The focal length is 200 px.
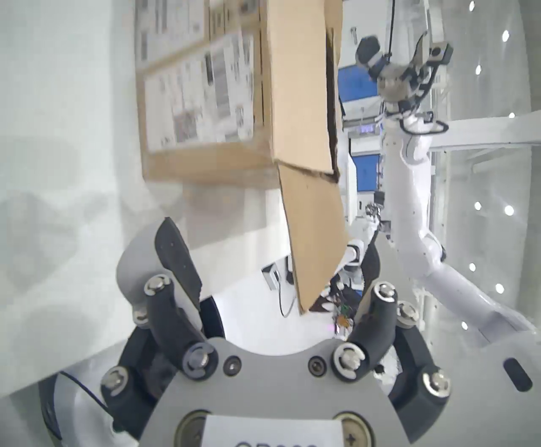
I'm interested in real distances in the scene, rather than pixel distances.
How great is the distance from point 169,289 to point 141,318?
0.058 feet

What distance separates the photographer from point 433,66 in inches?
14.50

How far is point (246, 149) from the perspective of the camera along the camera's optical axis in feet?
0.52

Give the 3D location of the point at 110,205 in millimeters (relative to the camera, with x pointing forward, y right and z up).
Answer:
(191, -162, 17)

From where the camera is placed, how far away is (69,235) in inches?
6.41

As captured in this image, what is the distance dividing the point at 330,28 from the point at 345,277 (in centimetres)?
247.1

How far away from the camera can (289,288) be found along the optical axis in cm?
222.1

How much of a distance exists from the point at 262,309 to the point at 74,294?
1.69 metres

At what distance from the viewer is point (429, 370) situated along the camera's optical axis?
61mm

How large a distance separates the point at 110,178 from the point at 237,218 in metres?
0.22

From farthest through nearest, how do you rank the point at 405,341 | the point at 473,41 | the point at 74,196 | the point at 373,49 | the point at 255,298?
the point at 473,41, the point at 255,298, the point at 373,49, the point at 74,196, the point at 405,341

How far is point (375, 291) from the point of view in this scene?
79mm

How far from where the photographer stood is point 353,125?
547.2 centimetres

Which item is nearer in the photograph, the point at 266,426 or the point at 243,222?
the point at 266,426

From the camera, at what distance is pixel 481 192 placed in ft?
15.68

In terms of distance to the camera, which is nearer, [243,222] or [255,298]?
[243,222]

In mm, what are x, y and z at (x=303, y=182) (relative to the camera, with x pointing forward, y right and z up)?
(206, 29, 42)

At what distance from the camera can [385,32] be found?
261.9 cm

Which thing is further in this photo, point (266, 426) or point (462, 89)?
point (462, 89)

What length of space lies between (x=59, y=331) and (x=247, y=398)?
0.683ft

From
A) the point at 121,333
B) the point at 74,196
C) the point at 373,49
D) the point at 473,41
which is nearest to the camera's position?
the point at 74,196

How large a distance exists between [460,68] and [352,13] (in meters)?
4.19

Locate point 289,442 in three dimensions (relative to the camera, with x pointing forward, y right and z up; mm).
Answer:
(43, 3, -50)
